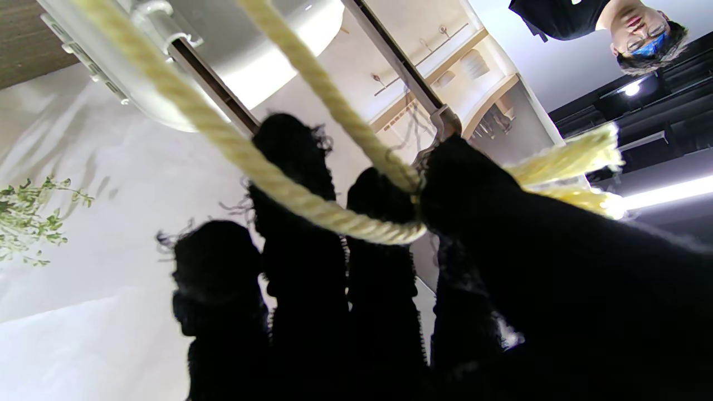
Going straight from the surface at <128, 127> to the surface at <65, 277> covers 0.23 m.
Going straight from the surface at <34, 363> to the surface at <497, 108> covers 1.11 m.
Going straight from the surface at <376, 98> to the surface at <482, 68> covers 0.42 m.
The camera is separated from the surface at <497, 108> by 0.93 m.
